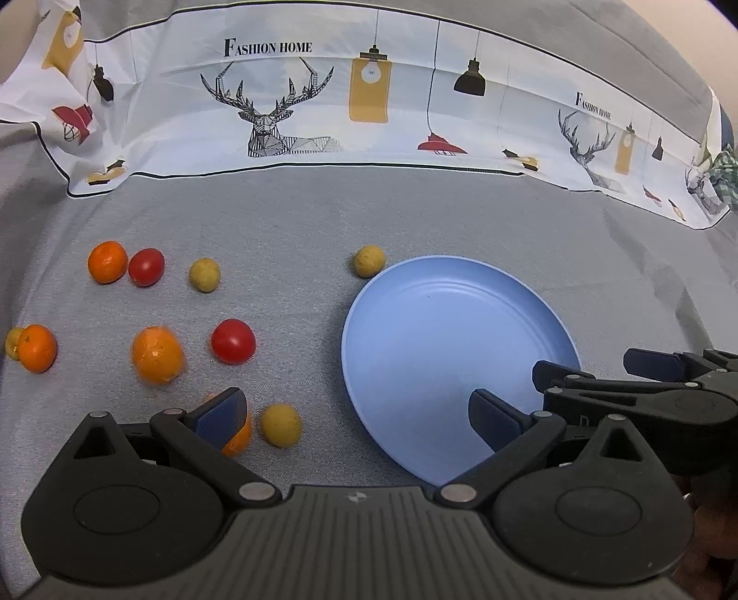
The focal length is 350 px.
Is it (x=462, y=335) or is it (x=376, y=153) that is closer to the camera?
(x=462, y=335)

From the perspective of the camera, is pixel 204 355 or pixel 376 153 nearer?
pixel 204 355

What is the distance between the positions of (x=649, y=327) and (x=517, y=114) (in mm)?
420

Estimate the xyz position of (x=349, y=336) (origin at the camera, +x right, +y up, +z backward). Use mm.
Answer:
(-8, -19, -235)

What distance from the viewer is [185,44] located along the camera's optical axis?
1.048 ft

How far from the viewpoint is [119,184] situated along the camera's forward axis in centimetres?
31.7

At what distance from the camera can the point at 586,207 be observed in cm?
44.8

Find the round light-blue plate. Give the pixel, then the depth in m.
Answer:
(415, 314), 0.278 m

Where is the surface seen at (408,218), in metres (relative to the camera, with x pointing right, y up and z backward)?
(0.050, 0.097, -0.355)

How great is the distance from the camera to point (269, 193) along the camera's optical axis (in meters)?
0.346

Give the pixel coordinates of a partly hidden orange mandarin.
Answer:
(240, 439)

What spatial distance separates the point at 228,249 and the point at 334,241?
100mm

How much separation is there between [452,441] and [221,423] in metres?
0.164

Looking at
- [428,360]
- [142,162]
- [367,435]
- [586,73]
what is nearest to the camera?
[367,435]

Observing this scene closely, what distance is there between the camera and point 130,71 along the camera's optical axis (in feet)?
1.033

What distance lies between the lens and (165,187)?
0.327m

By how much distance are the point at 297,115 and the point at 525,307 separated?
40.4 centimetres

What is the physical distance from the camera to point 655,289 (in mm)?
369

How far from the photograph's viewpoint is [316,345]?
0.254 m
